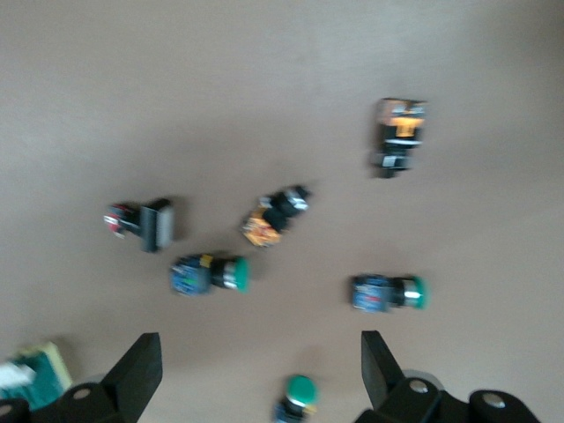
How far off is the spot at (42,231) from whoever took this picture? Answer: Around 36.7 centimetres.
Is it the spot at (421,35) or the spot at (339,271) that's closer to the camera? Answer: The spot at (421,35).
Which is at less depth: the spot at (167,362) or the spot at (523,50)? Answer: The spot at (523,50).
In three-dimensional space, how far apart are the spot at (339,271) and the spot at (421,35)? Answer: Around 25.6 centimetres.
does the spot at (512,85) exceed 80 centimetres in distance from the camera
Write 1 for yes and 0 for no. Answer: 0
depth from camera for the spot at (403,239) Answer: Around 38.5 centimetres.
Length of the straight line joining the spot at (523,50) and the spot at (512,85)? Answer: Around 3.2 centimetres.
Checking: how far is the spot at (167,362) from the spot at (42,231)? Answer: Around 21.4 centimetres.
